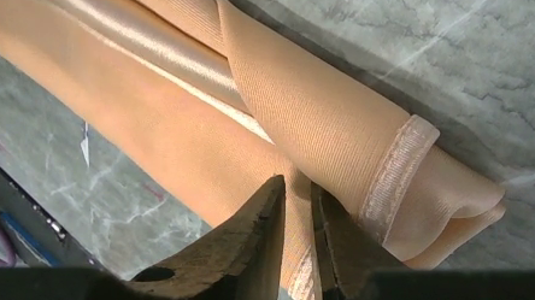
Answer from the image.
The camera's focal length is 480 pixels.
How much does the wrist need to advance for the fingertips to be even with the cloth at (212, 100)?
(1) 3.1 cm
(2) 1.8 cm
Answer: (2)
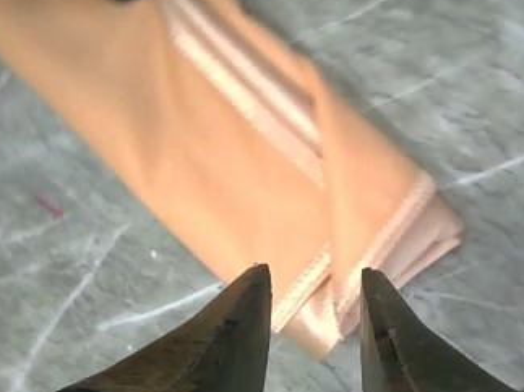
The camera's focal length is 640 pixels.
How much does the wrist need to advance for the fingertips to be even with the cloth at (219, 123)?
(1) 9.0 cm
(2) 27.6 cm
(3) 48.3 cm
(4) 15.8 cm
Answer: (1)
